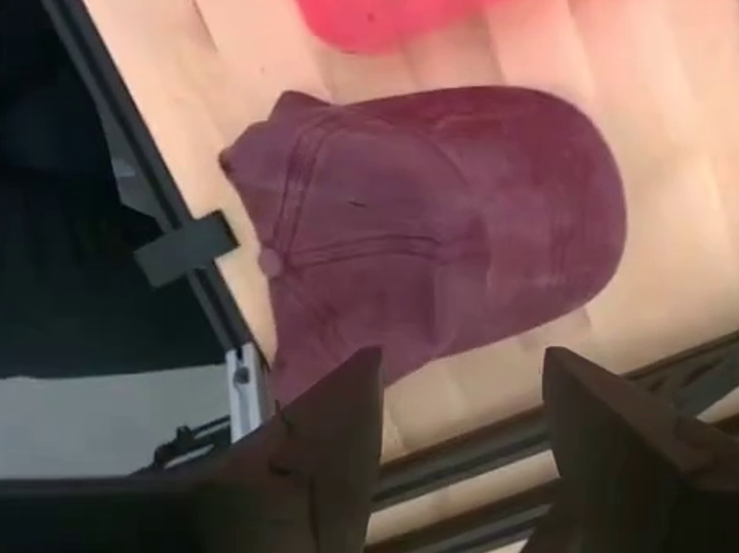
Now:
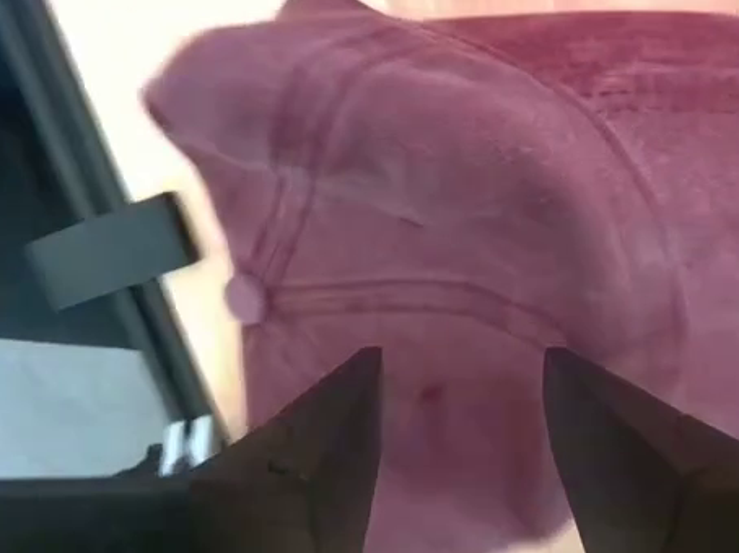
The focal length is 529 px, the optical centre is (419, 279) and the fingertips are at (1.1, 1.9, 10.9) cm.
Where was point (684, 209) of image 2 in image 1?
[477, 179]
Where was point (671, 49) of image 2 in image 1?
[467, 107]
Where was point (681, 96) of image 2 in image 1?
[472, 130]
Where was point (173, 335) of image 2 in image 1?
[225, 297]
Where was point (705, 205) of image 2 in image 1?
[486, 177]
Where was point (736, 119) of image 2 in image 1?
[498, 138]
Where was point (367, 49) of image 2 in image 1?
[327, 126]
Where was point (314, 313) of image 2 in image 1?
[312, 264]
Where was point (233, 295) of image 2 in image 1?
[262, 261]
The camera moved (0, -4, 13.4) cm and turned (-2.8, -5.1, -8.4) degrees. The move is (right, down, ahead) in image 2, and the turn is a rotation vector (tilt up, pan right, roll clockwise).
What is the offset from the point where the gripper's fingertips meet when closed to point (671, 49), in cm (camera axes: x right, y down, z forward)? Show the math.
Same point in image 1: (467, 107)
Lens distortion: small
With the camera's turn undone = (467, 107) rotated by (2.8, 5.1, 8.4) degrees = (544, 88)
Disparity in x = 544 - 671 = -127 px
Pixels from centre = 544 - 419 = 125 px
Depth = (focal length * move right - pixels from centre * move ahead) / disparity = (529 * 0 - 125 * 13.4) / (-127) = (0 - 1675) / (-127) = -1675 / (-127) = 13.2 cm
Right of the camera = (x - centre x) * depth / focal length = (671 - 419) * 13.2 / 529 = 6.3 cm
Down from the camera = (y - centre y) * depth / focal length = (49 - 279) * 13.2 / 529 = -5.7 cm
Offset = (right, down, depth) - fingertips = (6.3, -5.7, 13.2) - (1.1, 1.9, 10.9) = (5.2, -7.6, 2.3) cm
Is that point where the fingertips would close? no
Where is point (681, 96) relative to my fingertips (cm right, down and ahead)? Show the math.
Same point in image 1: (472, 130)
Lens distortion: small
With the camera's turn undone = (472, 130) rotated by (2.8, 5.1, 8.4) degrees = (545, 112)
Disparity in x = 545 - 681 = -136 px
Pixels from centre = 545 - 419 = 126 px
Depth = (focal length * move right - pixels from centre * move ahead) / disparity = (529 * 0 - 126 * 13.4) / (-136) = (0 - 1688.4) / (-136) = -1688.4 / (-136) = 12.4 cm
Right of the camera = (x - centre x) * depth / focal length = (681 - 419) * 12.4 / 529 = 6.1 cm
Down from the camera = (y - centre y) * depth / focal length = (96 - 279) * 12.4 / 529 = -4.3 cm
Offset = (right, down, depth) - fingertips = (6.1, -4.3, 12.4) - (1.1, 1.9, 10.9) = (5.0, -6.2, 1.5) cm
Is that point where the fingertips would close? no
